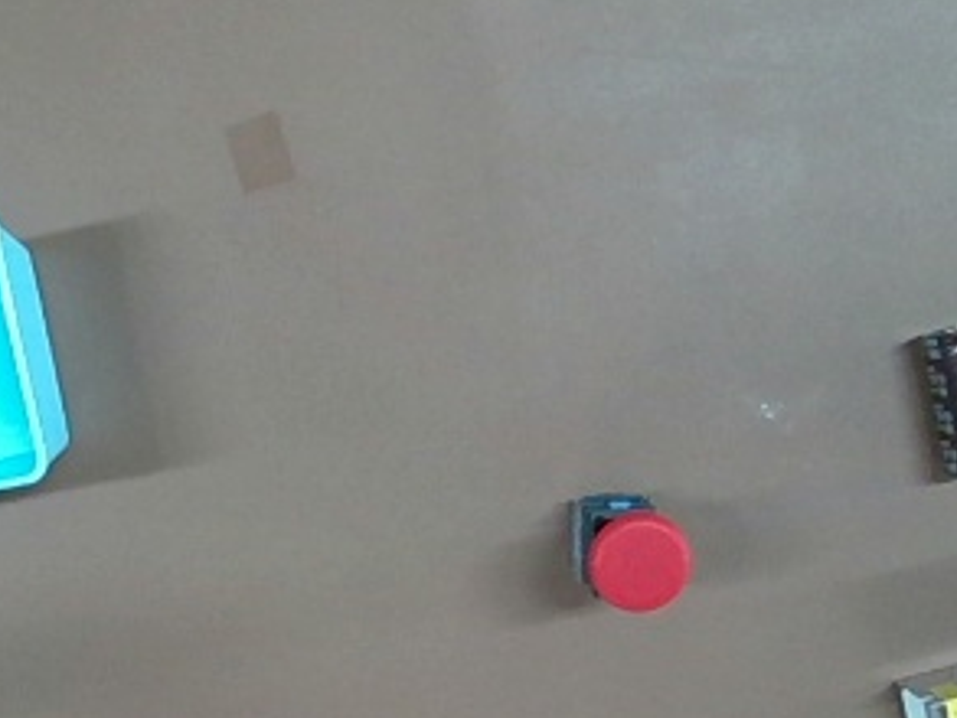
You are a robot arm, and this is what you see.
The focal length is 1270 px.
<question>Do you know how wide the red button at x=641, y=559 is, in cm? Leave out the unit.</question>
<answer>3.8</answer>
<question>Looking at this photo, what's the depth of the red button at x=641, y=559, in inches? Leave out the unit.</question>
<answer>18.9</answer>
